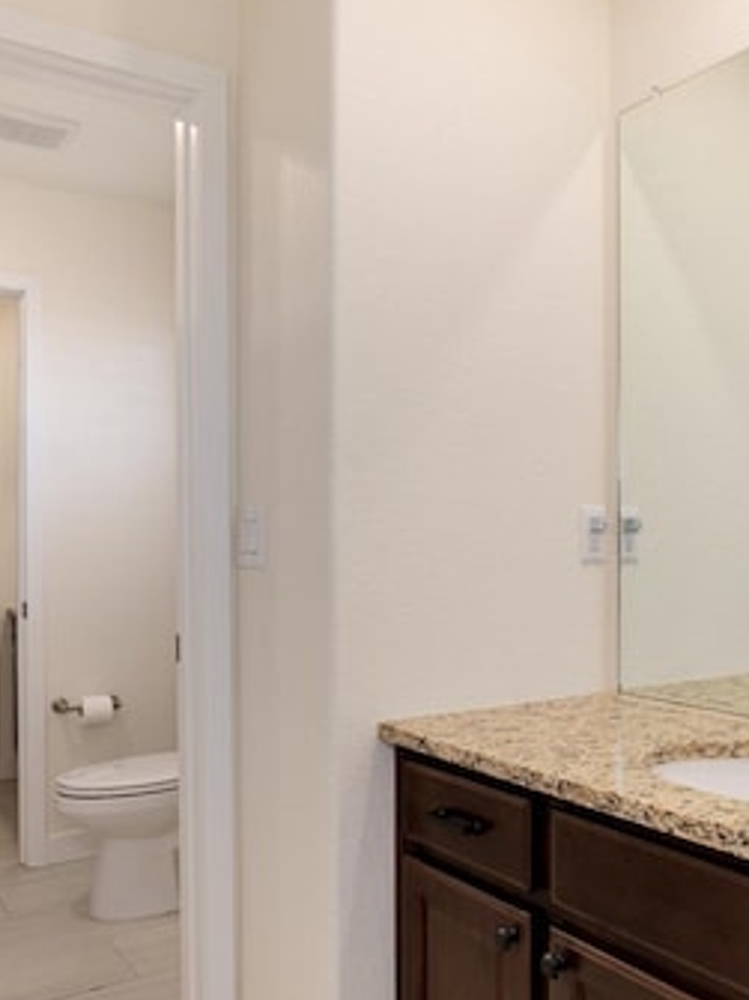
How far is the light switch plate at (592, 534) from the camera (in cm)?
208.6
